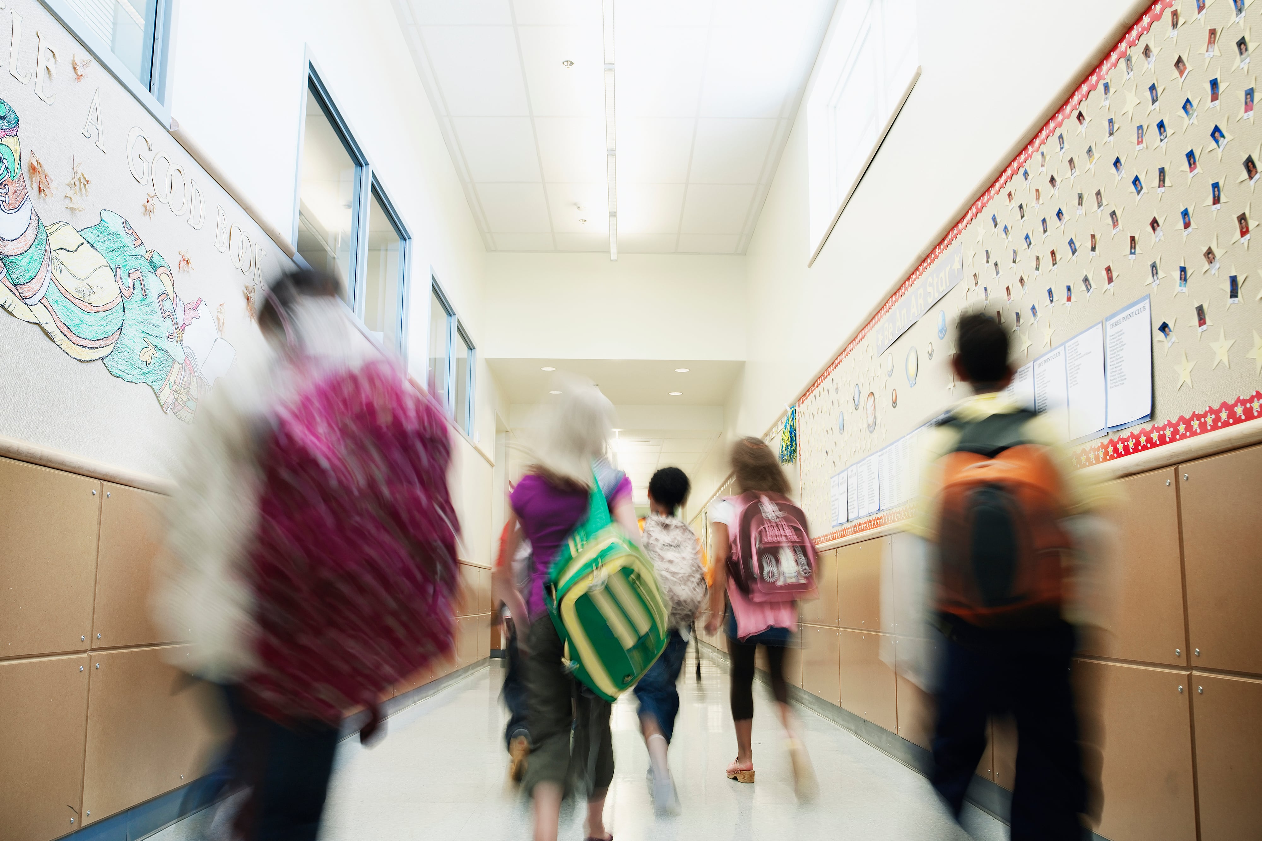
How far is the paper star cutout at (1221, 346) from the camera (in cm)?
180.9
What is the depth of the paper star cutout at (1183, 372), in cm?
194.0
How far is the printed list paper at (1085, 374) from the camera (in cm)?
240.0
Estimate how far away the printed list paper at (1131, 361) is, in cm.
216.8
